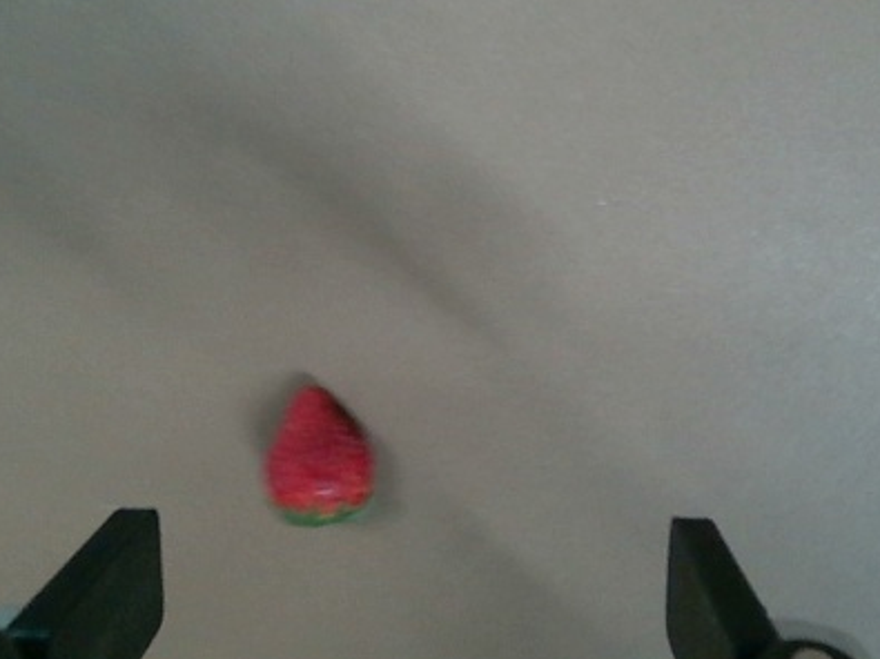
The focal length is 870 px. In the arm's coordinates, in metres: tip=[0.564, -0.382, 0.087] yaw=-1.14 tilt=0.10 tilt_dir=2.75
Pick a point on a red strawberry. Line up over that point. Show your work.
Red strawberry: at (321, 461)
Spot straight below the gripper: (457, 402)
Error right in the picture ~ -0.035 m
Error up in the picture ~ -0.010 m
Picture right, in the arm's axes = (cos(yaw), sin(yaw)) = (cos(-1.14), sin(-1.14)) = (0.418, -0.909)
Picture up, in the arm's axes = (-sin(yaw), cos(yaw)) = (0.909, 0.418)
Move = error right * picture right + error up * picture up = -0.035 * (0.418, -0.909) + (-0.010) * (0.909, 0.418) = (-0.024, 0.028) m
New position = tip + move = (0.564, -0.382) + (-0.024, 0.028) = (0.540, -0.354) m
Distance to move = sqrt((-0.024)**2 + 0.028**2) = 0.037 m
Already lined up (within 0.02 m)? 0.037 >= 0.02, so no
